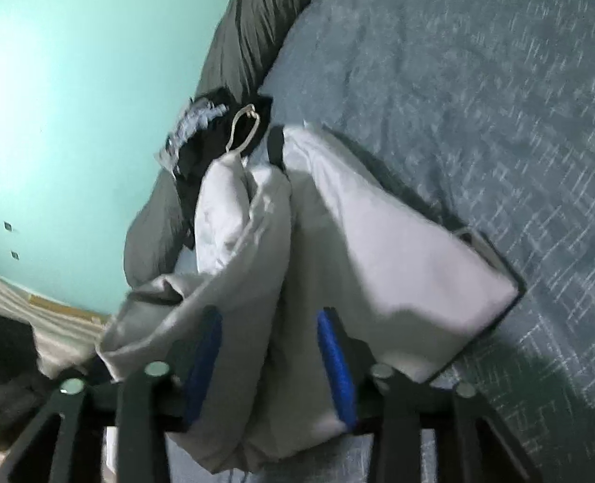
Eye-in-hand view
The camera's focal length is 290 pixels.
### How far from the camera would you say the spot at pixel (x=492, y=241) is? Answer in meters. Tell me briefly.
The spot at pixel (x=492, y=241) has a depth from the camera of 0.127 meters.

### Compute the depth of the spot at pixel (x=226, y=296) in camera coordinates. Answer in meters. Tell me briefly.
The spot at pixel (x=226, y=296) appears at a camera distance of 0.145 meters.

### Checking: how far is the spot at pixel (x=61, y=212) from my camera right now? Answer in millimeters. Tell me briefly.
The camera sees the spot at pixel (x=61, y=212) at a depth of 1181 millimeters.

